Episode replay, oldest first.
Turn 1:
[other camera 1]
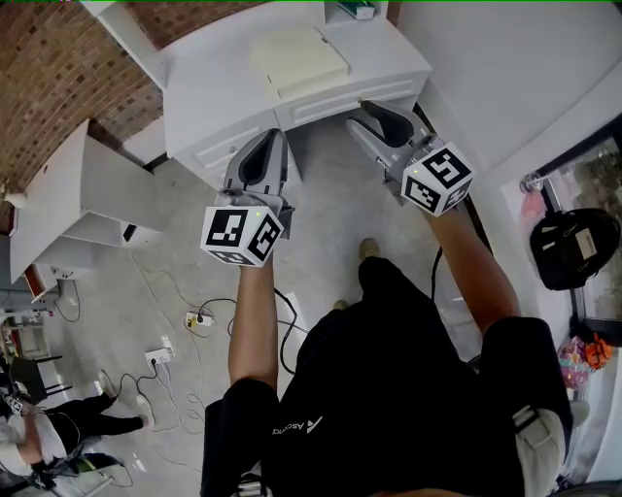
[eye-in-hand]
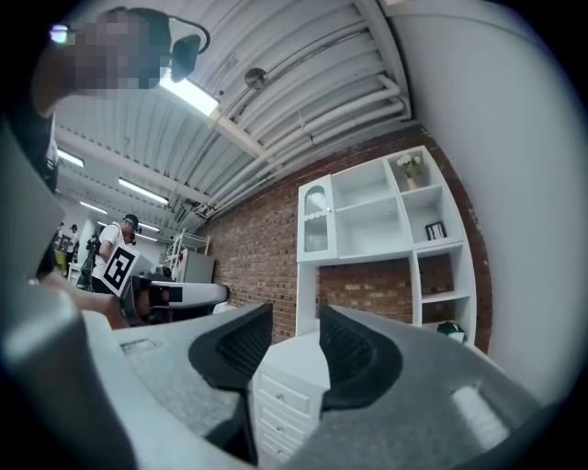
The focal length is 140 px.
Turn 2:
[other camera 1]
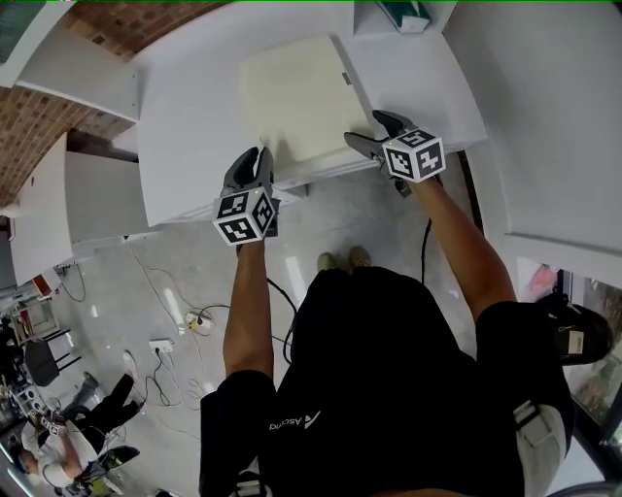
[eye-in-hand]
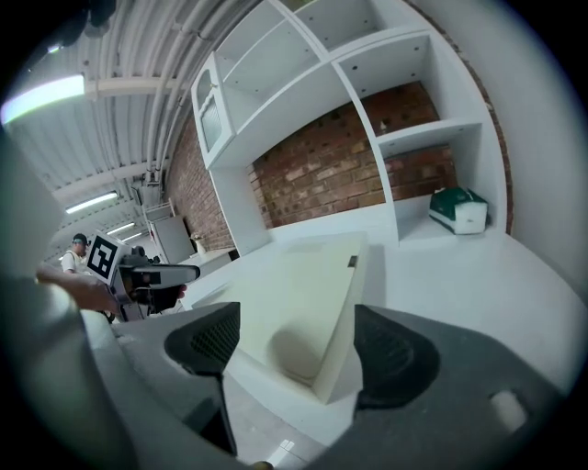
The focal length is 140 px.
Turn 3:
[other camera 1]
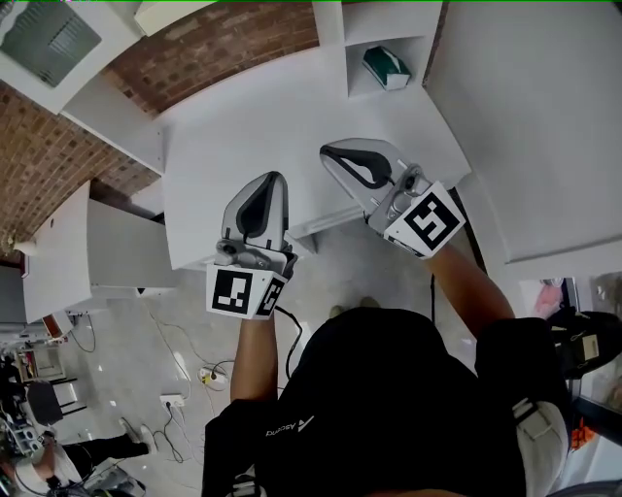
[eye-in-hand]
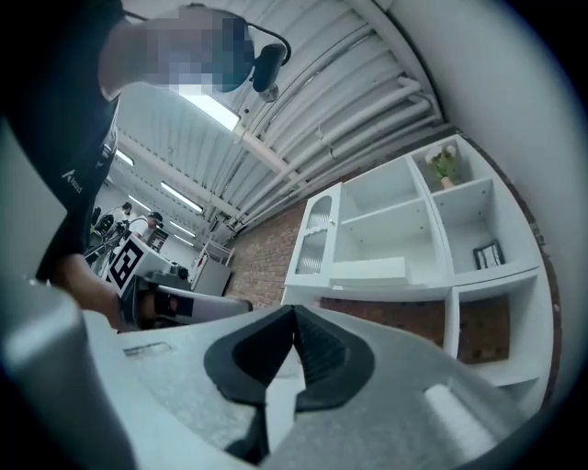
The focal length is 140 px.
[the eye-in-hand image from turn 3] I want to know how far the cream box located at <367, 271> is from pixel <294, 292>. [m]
Roughly 0.49 meters.
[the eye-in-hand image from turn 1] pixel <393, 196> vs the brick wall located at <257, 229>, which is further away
The brick wall located at <257, 229>.
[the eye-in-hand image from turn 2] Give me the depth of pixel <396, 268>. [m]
Roughly 0.23 meters.
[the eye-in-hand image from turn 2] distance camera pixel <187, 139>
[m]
Roughly 1.31 meters.
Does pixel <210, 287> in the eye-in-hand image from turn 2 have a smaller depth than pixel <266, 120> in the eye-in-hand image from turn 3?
Yep.
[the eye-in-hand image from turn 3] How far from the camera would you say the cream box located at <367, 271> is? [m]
Roughly 0.38 meters.
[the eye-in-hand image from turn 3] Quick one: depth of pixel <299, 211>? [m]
Roughly 1.83 meters.
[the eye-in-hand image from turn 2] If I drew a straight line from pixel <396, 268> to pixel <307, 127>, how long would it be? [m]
Roughly 0.72 meters.
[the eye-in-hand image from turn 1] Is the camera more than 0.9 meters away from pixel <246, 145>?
Yep.
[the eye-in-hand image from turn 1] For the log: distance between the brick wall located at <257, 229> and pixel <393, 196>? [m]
Roughly 1.67 meters.
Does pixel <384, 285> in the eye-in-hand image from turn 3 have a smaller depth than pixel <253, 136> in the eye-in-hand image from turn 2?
Yep.
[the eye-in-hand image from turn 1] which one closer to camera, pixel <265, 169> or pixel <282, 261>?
Pixel <282, 261>.
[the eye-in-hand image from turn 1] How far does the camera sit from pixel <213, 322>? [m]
Roughly 0.06 meters.
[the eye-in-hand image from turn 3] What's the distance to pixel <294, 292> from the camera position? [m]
Roughly 0.77 meters.
